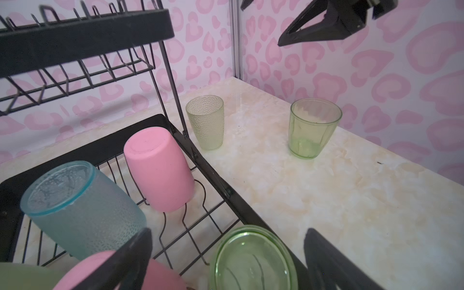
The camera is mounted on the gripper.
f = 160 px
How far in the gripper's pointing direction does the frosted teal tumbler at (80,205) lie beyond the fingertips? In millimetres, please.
52 mm in the pointing direction.
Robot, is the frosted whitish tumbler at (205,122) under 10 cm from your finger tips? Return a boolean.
False
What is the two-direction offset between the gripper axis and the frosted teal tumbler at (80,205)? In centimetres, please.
It's 13.4 cm to the left and 2.7 cm down.
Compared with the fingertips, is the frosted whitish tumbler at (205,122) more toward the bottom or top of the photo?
The frosted whitish tumbler at (205,122) is closer to the top edge than the fingertips.
